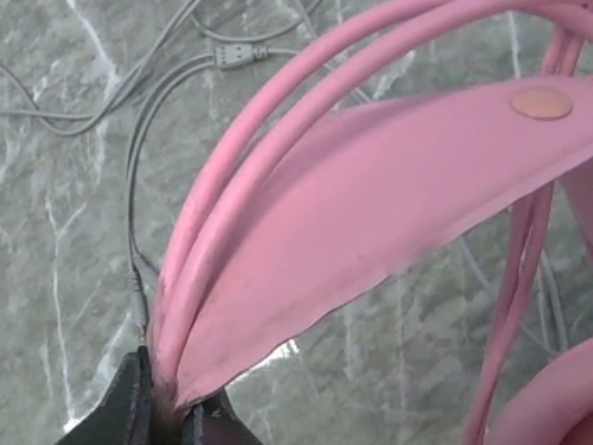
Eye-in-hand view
Q1. Estimate the distance from the camera to pixel (21, 322). [centimeters] A rough figure will do.
A1. ~41cm

Q2. How far apart are pixel (221, 108) and pixel (21, 322) in real space, point to point (centimeters)? A rough figure will do.
A2. ~19cm

Q3. Measure the straight-line distance from pixel (83, 257) to pixel (253, 284). [centimeters] A rough figure will do.
A3. ~32cm

Q4. In this picture, how far from the camera is pixel (83, 257) (centimeters)? A rough figure will do.
A4. ~41cm

Q5. Distance of pixel (181, 402) relative to pixel (54, 169) (centimeters)? A rough figure will do.
A5. ~36cm

Q6. whether pixel (54, 169) is farther from the viewer than pixel (253, 284)
A6. yes

Q7. By how much does the camera's distance to pixel (221, 108) exceed its distance to pixel (381, 134) (centimeters)? A rough figure will do.
A7. ~29cm

